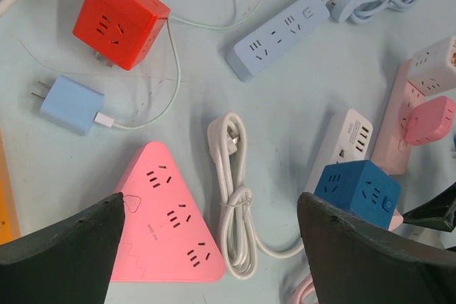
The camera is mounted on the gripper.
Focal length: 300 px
Input: To keep a napkin apart from the blue plastic cube socket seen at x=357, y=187, which side of the photo, right or left, should it be placed on?
A. left
B. right
Output: A. left
Input: In a sideways sweep starting at the far left edge of the camera view, does the gripper line up with the blue plastic cube socket before or after its current spot?
A. before
B. after
Output: B. after
Input: Which direction, left or right, would the white plug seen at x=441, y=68 need to go to end up on the other side of the white plastic power strip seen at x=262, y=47 as seen by the camera?
A. left
B. right
Output: A. left
Input: Turn the image a quarter turn anticlockwise: which of the blue plastic cube socket or the white plug is then nearer the right-hand edge?
A. the blue plastic cube socket
B. the white plug
Output: A. the blue plastic cube socket
Input: If you cut the picture in two and binned the half without the white plug, which half, left or right, did you bin?
A. left
B. right
Output: A. left
Input: Ranking the objects by how close they appear to the image's bottom edge, closest first, does the blue plastic cube socket rank above the white plastic power strip?
A. yes
B. no
Output: A. yes
